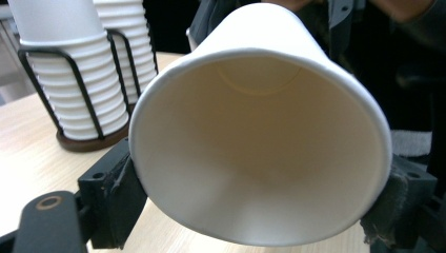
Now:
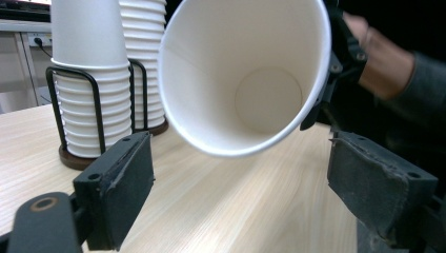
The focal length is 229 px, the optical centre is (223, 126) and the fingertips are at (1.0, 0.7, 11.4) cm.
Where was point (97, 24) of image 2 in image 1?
out of view
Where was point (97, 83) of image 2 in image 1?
[74, 60]
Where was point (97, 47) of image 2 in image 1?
[66, 20]
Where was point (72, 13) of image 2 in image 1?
out of view
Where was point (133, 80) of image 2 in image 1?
[115, 51]
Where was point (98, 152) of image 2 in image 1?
[94, 132]
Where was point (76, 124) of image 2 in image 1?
[64, 107]
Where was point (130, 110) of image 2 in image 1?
[119, 83]
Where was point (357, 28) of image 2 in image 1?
out of view
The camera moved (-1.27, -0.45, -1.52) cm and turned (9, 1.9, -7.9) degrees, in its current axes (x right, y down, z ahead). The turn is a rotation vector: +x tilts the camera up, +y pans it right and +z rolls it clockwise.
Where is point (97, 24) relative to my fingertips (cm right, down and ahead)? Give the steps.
In image 1: out of view, so can't triangulate
Depth ≈ 25.1 cm
Right of the camera = (x - centre x) · depth / focal length = (97 - 223) · 25.1 / 229 = -13.8 cm
Down from the camera = (y - centre y) · depth / focal length = (24 - 126) · 25.1 / 229 = -11.2 cm
Offset = (right, down, depth) - fingertips = (-13.8, -11.2, 25.1) - (1.0, 0.7, 11.4) = (-14.8, -11.9, 13.7) cm
Between the fingers? no
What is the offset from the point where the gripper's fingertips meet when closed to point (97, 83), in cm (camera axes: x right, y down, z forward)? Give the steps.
In image 1: (74, 60)
Lens distortion: small
Corrected for the turn = (74, 60) rotated by (-9, -1.9, 7.9) degrees = (77, 77)
Shift in x = 77 - 97 = -20 px
Pixels from centre = 77 - 223 = -146 px
Depth = (focal length · move right - pixels from centre · move ahead) / shift = (229 · (-1.27) - (-146) · (-1.52)) / (-20) = (-290.83 - 221.92) / (-20) = -512.75 / (-20) = 25.6 cm
Right of the camera = (x - centre x) · depth / focal length = (97 - 223) · 25.6 / 229 = -14.1 cm
Down from the camera = (y - centre y) · depth / focal length = (83 - 126) · 25.6 / 229 = -4.8 cm
Offset = (right, down, depth) - fingertips = (-14.1, -4.8, 25.6) - (1.0, 0.7, 11.4) = (-15.1, -5.5, 14.2) cm
Between the fingers? no
